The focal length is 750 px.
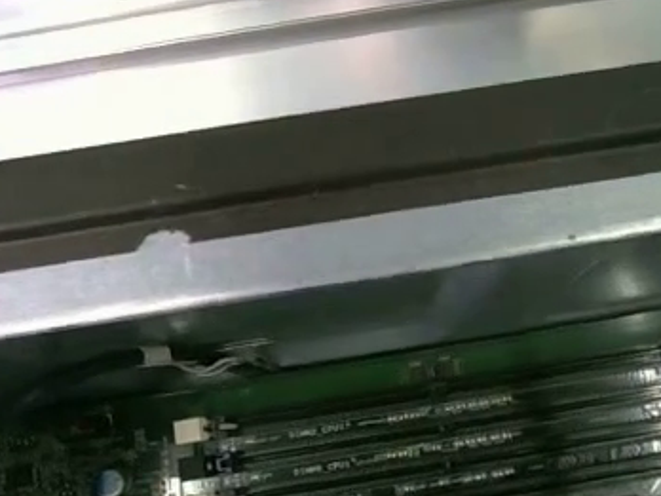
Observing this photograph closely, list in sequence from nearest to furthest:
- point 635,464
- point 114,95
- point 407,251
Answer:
point 407,251 < point 635,464 < point 114,95

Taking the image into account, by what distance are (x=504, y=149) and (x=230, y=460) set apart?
159mm

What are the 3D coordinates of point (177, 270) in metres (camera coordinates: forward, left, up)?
(0.079, 0.016, -0.002)

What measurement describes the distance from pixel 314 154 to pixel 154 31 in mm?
224

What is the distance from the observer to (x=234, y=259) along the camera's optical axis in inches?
3.12

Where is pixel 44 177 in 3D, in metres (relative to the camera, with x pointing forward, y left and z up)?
(0.081, 0.030, 0.007)

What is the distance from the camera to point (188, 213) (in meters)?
0.08

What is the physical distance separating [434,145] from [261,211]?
0.064 ft

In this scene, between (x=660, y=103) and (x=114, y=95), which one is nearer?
(x=660, y=103)

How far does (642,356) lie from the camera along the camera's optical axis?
21.8cm

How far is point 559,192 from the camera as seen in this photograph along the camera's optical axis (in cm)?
7.9

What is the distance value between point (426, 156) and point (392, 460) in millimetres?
156

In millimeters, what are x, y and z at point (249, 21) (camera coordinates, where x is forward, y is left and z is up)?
(283, 30, 84)

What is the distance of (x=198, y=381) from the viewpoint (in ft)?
0.71

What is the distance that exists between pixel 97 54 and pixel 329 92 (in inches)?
3.41

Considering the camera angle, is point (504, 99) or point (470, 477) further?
point (470, 477)

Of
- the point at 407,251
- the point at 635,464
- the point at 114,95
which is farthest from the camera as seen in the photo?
the point at 114,95

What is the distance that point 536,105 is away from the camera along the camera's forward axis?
80 mm

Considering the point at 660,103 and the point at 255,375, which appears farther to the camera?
the point at 255,375

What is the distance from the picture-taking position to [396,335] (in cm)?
20.3

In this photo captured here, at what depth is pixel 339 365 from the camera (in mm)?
224

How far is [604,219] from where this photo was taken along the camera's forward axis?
0.08 m

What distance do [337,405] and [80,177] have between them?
0.506 feet
